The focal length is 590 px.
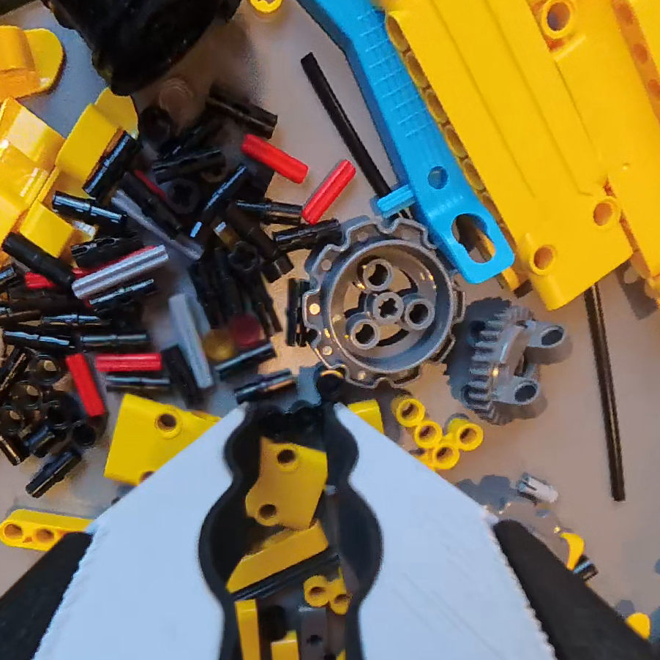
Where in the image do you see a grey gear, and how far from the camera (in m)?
(505, 371), 0.145 m

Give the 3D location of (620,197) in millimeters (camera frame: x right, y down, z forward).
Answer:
(65, -26, 148)

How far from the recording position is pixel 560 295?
148 millimetres

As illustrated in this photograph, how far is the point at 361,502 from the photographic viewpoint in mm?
98

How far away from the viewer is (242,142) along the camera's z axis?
14.8 cm

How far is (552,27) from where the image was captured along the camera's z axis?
0.145 meters

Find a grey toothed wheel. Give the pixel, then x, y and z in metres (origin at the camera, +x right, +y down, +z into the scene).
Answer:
(384, 305), at (0.013, -0.004, 0.155)

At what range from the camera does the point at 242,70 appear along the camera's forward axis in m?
0.149

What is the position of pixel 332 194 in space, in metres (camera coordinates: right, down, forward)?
(0.000, -0.029, 0.150)

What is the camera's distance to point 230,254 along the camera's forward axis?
0.482 feet

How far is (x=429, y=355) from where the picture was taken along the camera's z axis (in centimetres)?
15.0

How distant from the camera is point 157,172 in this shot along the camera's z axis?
142mm
